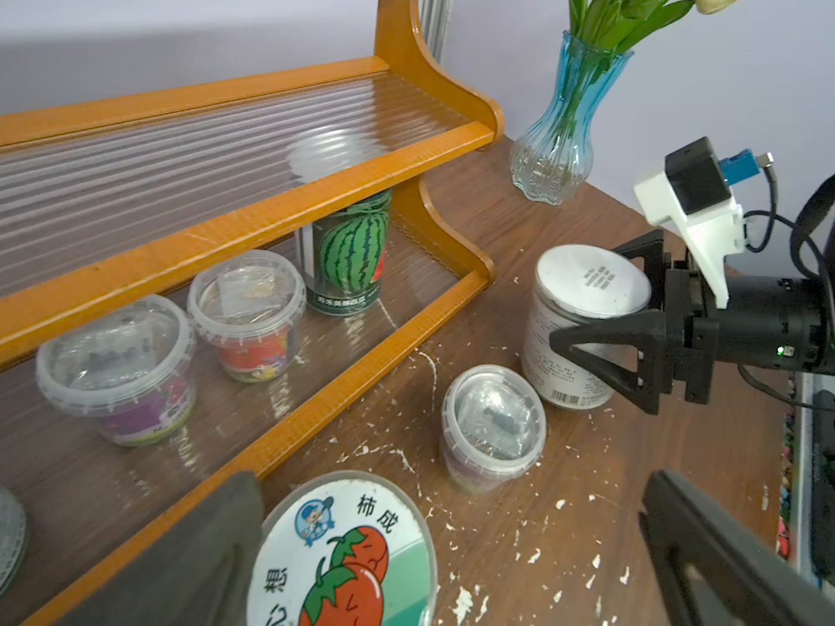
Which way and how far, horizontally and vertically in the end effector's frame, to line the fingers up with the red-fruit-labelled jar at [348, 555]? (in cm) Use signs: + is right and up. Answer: [-4.4, -9.8]
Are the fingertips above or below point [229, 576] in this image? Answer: above
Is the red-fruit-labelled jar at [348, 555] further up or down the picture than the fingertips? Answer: down
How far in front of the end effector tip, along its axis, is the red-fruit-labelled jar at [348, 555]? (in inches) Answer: 1.6
